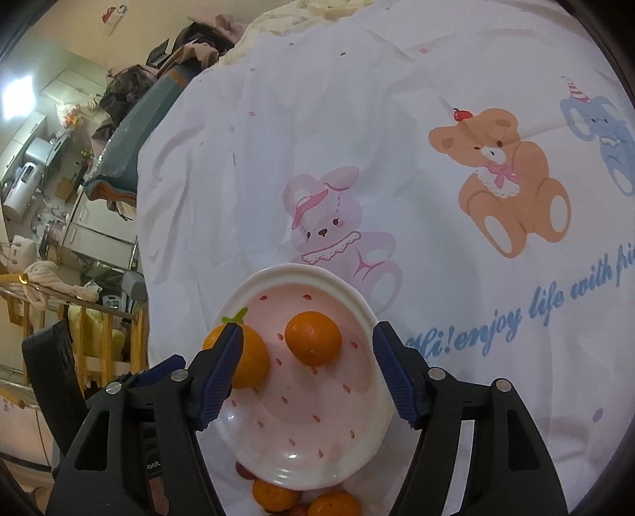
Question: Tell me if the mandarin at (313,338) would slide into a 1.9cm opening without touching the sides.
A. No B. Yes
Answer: A

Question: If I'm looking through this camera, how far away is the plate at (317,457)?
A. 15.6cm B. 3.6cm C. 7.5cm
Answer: A

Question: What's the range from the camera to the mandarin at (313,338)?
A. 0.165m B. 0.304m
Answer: A

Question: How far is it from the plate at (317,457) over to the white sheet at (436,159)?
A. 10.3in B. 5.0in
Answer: A

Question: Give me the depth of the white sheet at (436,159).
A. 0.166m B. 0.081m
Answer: A

